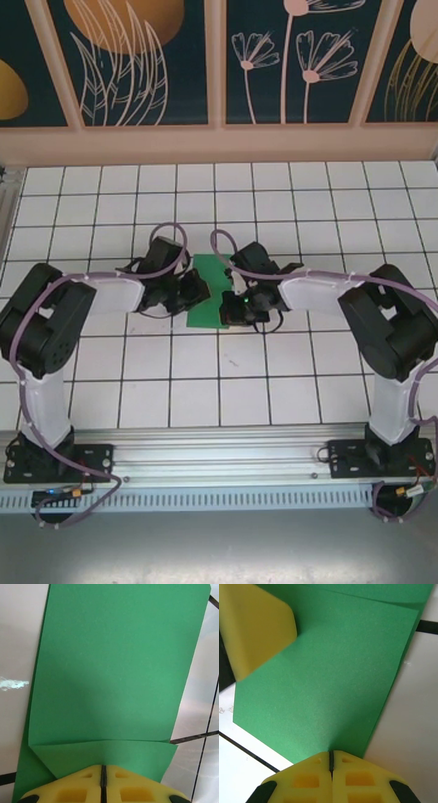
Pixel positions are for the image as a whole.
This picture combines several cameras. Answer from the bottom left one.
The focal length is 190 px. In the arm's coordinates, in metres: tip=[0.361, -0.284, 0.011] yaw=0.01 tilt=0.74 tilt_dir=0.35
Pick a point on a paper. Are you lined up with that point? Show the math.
Paper: pixel (114, 667)
Going straight down, the gripper lands at: (101, 771)
Error right in the picture ≈ 0.007 m
Error up in the picture ≈ 0.051 m
Picture right, in the arm's axes = (cos(yaw), sin(yaw)) = (cos(0.01), sin(0.01)) = (1.000, 0.010)
Picture up, in the arm's axes = (-sin(yaw), cos(yaw)) = (-0.010, 1.000)
Move = error right × picture right + error up × picture up = 0.007 × (1.000, 0.010) + 0.051 × (-0.010, 1.000) = (0.006, 0.051) m
Target = tip + move = (0.361, -0.284) + (0.006, 0.051) = (0.367, -0.233) m
Distance to move = √(0.006² + 0.051²) = 0.051 m
Lined up (within 0.02 m)? 0.051 ≥ 0.02, so no
